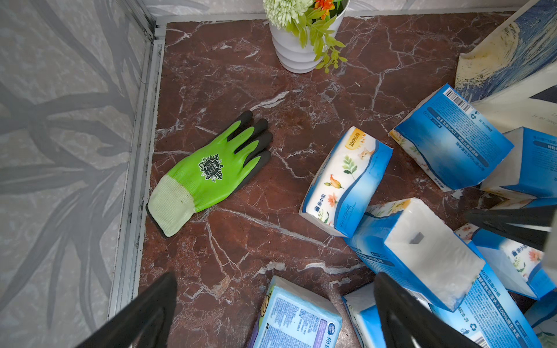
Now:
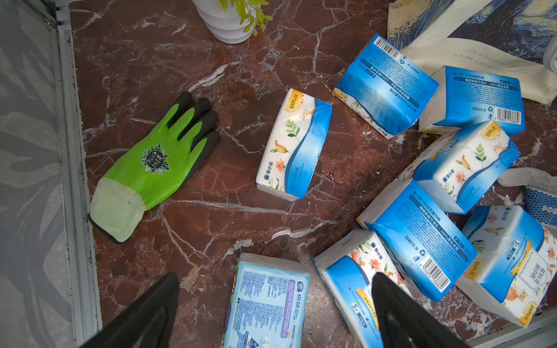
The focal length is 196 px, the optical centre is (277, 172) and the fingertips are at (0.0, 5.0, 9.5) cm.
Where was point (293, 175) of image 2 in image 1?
[344, 212]
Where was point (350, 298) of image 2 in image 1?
out of view
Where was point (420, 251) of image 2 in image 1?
[471, 324]
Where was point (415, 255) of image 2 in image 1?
[464, 327]
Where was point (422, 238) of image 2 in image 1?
[475, 311]
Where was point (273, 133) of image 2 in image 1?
[328, 165]
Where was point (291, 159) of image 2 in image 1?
[343, 195]
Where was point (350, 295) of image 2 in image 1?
out of view
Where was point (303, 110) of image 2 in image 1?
[363, 149]
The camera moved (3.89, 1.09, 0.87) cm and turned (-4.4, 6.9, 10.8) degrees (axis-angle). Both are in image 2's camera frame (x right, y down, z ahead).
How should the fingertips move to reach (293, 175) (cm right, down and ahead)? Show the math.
Same point in image 1: (344, 212)
Lens distortion: small
Corrected for the turn = (344, 212) rotated by (4.4, -6.9, -10.8) degrees = (323, 185)
Disparity in x = 323 − 293 = 30 px
Pixels from centre = 323 − 277 = 46 px
Depth = (focal length × move right − pixels from centre × move ahead) / disparity = (196 × 3.89 − 46 × 0.87) / 30 = (762.44 − 40.02) / 30 = 722.42 / 30 = 24.1 cm
Right of the camera ≈ 2.0 cm
Down from the camera ≈ 0.2 cm
Offset = (right, down, depth) − fingertips = (2.0, 0.2, 24.1) − (0.0, 5.0, 9.5) = (2.0, -4.8, 14.6) cm
Between the fingers? no
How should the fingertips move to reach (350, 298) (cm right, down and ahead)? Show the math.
Same point in image 1: out of view, so can't triangulate
Depth ≈ 24.8 cm
Right of the camera ≈ 9.2 cm
Down from the camera ≈ 15.0 cm
Offset = (right, down, depth) − fingertips = (9.2, 15.0, 24.8) − (0.0, 5.0, 9.5) = (9.2, 10.0, 15.3) cm
Between the fingers? no
